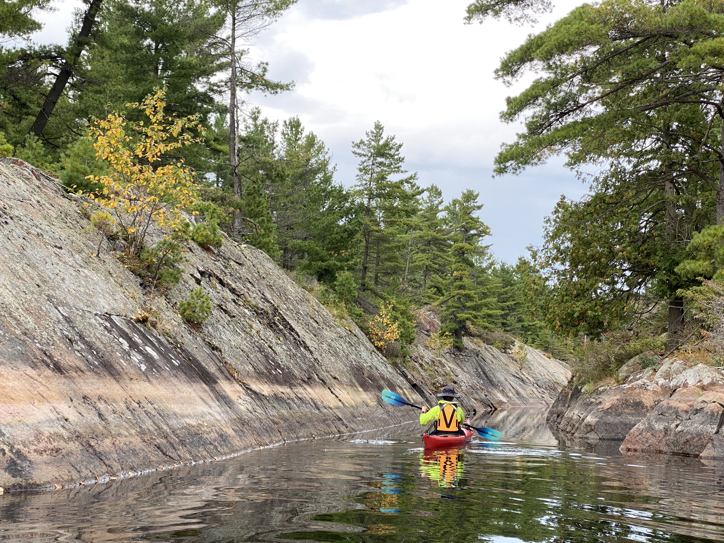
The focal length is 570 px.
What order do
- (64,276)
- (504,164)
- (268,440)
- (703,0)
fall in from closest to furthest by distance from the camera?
1. (64,276)
2. (268,440)
3. (703,0)
4. (504,164)

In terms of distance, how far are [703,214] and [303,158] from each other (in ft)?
77.9

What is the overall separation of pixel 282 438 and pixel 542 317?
12812 mm

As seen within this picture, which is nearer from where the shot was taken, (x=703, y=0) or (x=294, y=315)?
(x=703, y=0)

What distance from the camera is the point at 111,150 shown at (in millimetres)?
12820

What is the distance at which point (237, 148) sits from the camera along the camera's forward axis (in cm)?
2750

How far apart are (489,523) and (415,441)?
425 inches

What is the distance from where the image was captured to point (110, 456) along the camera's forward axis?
7840mm

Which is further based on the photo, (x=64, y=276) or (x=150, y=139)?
(x=150, y=139)

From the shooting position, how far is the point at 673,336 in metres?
19.6

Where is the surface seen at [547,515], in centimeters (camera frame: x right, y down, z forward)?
(188, 247, 577)

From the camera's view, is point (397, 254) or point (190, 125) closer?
point (190, 125)

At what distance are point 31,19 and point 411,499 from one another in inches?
859

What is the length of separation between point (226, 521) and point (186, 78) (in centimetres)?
2801

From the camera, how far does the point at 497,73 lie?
18.6 meters

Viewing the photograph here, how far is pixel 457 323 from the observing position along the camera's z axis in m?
50.0

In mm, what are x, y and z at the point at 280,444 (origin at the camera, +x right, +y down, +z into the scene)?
(-1856, 3931, 12984)

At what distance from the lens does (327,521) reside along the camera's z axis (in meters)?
5.20

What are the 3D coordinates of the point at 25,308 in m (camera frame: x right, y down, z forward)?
(-5.09, 0.55, 8.62)

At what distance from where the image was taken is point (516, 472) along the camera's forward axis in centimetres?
946

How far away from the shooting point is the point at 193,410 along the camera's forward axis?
34.4 ft

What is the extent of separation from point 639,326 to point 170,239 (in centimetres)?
1833

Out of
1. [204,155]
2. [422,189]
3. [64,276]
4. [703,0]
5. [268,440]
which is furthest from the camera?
[422,189]
